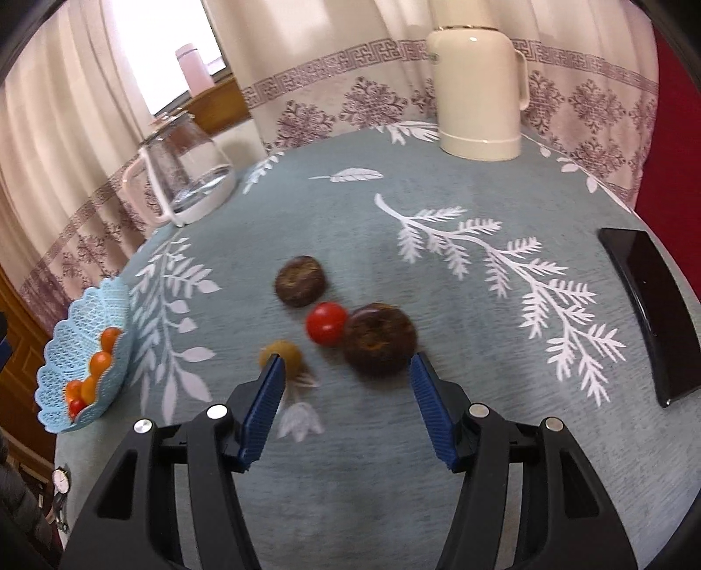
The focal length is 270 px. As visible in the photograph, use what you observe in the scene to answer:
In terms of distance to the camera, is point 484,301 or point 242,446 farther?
point 484,301

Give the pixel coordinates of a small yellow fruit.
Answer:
[285,356]

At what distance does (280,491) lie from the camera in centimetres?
11.7

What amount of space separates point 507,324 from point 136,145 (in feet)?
2.692

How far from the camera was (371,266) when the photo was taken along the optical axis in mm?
216

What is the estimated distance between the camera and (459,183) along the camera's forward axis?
0.262 m

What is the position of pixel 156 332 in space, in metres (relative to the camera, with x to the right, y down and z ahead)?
(-0.214, 0.049, 0.242)

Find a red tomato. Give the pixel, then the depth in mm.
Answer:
(325,323), 167 mm

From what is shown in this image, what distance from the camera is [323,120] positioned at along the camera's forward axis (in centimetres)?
50.6

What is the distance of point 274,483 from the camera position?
0.122 meters

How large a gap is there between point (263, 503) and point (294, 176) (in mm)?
406

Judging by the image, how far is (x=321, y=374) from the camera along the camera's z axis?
6.51 inches

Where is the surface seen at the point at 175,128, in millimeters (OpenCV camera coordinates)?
(-292, -270, 324)

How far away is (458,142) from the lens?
30.1 cm

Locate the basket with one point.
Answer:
[78, 341]

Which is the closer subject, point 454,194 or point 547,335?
point 547,335

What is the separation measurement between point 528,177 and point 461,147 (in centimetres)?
10.2

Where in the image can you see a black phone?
(648, 301)

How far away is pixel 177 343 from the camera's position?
221 mm

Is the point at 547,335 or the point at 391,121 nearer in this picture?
the point at 547,335

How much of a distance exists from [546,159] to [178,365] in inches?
19.35
